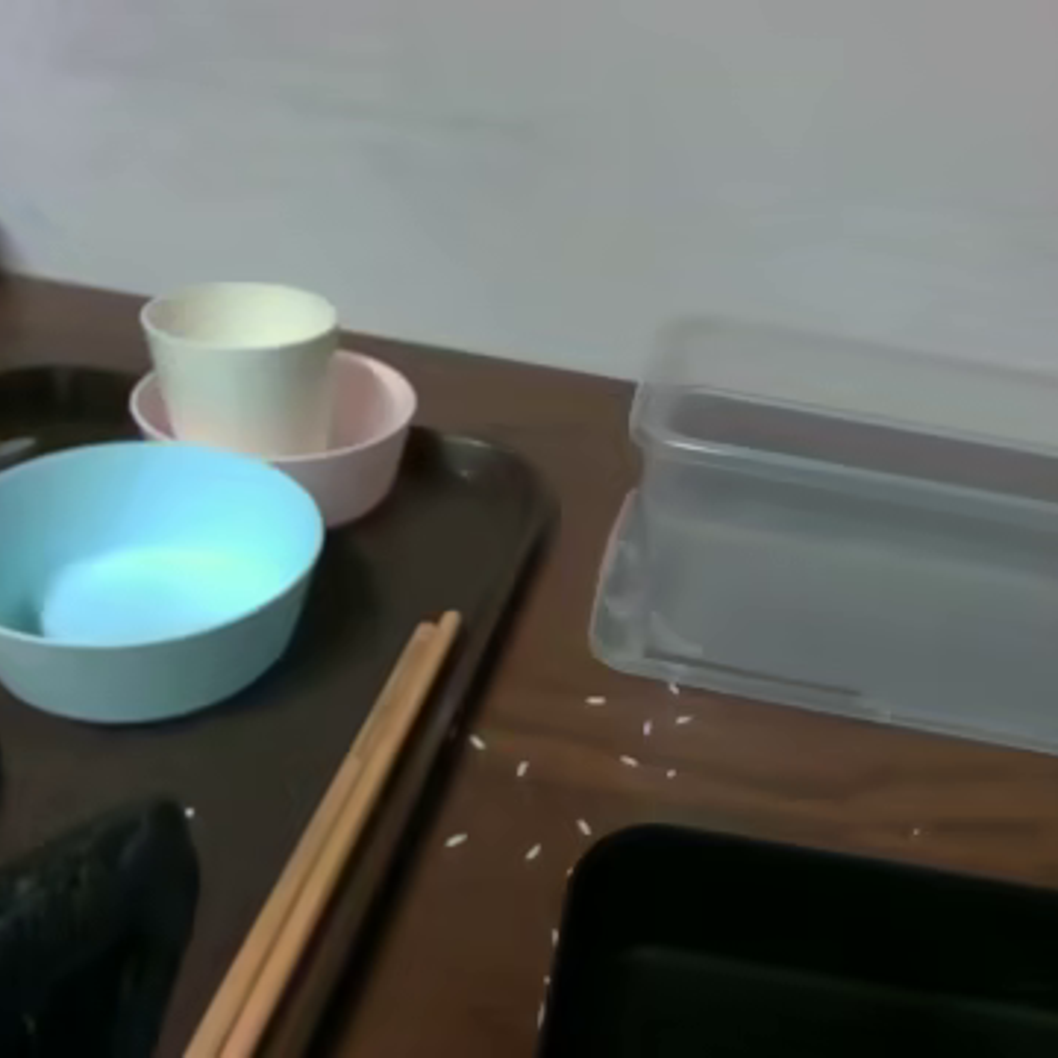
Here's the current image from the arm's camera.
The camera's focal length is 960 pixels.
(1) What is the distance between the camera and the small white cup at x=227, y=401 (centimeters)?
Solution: Its depth is about 37.4 centimeters.
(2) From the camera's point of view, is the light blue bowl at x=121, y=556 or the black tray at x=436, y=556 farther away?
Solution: That would be the black tray.
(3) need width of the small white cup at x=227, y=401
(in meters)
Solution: It's about 0.065 meters across.
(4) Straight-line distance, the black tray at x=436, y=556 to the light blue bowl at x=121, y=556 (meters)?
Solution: I get 0.121 meters.
